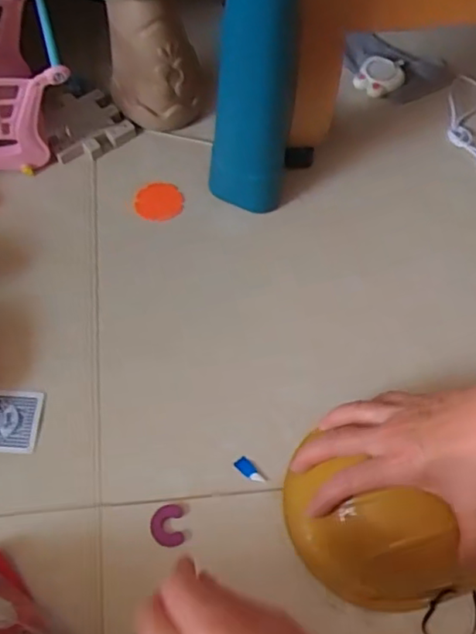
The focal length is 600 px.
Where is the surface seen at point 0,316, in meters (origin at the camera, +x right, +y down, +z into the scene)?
(-0.227, 0.000, 0.568)

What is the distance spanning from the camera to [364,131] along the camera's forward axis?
26.76 inches

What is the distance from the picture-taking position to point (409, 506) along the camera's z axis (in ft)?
1.44

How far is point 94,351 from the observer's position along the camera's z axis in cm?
56.2

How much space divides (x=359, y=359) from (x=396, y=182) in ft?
0.70

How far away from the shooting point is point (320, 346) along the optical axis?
22.74 inches

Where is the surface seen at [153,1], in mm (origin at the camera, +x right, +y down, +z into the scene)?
(-79, -291, 573)

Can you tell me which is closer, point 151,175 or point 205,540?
point 205,540

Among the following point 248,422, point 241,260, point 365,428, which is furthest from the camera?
point 241,260

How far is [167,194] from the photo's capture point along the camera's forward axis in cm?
64.2

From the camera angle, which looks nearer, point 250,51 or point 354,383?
point 250,51

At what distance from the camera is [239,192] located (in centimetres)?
60.4

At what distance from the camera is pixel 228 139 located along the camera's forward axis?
0.55 metres

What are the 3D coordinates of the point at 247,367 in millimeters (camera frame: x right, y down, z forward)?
(8, 48, 560)

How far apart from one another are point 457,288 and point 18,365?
0.43 meters

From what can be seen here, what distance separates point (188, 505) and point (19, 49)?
502 mm

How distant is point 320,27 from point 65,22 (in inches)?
11.44

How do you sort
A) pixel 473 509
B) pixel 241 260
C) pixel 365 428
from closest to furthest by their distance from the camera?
pixel 473 509
pixel 365 428
pixel 241 260

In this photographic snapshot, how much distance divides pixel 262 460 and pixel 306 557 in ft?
0.29

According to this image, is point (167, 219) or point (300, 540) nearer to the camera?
point (300, 540)

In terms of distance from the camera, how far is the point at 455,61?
0.73 m

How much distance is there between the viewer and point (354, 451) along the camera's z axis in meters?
0.45

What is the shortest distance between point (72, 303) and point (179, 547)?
0.821 ft
